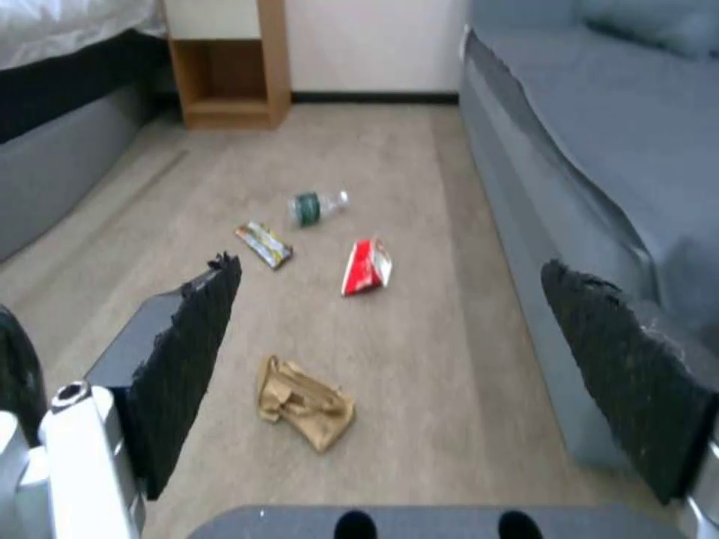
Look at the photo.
Give the depth of point (564, 440) relative to the camera. [inches] Reply in plain English. Close to 21.7 inches.
Which one's further back, point (425, 138) or point (328, 301)? Reply in plain English. That would be point (425, 138).
Which one is more in the foreground, point (425, 475) or point (358, 84)? Reply in plain English. Point (425, 475) is closer to the camera.
Which is at a greater distance from the camera, point (214, 481) or point (403, 244)? Reply in plain English. It would be point (403, 244).
